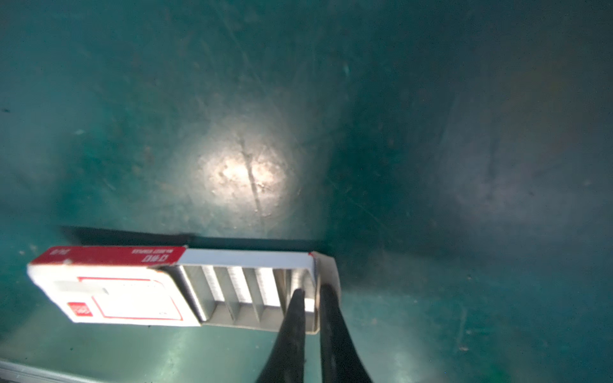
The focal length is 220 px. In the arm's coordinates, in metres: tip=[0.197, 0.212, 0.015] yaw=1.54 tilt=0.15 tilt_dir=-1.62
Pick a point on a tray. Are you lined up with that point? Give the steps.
Tray: pixel (245, 258)
Spot straight below the gripper: (307, 289)
Gap right in the picture ≈ -0.026 m
Gap up in the picture ≈ 0.019 m
Picture right, in the arm's axes = (cos(yaw), sin(yaw)) = (cos(1.54), sin(1.54)) = (0.031, 1.000)
Picture up, in the arm's axes = (-sin(yaw), cos(yaw)) = (-1.000, 0.031)
Move = gap right × picture right + gap up × picture up = -0.026 × (0.031, 1.000) + 0.019 × (-1.000, 0.031) = (-0.020, -0.025) m
Goal = tip + move = (0.197, 0.212) + (-0.020, -0.025) = (0.177, 0.187) m
Length of the move = √((-0.020)² + (-0.025)²) = 0.032 m
Lined up (within 0.02 m)? 0.032 ≥ 0.02, so no
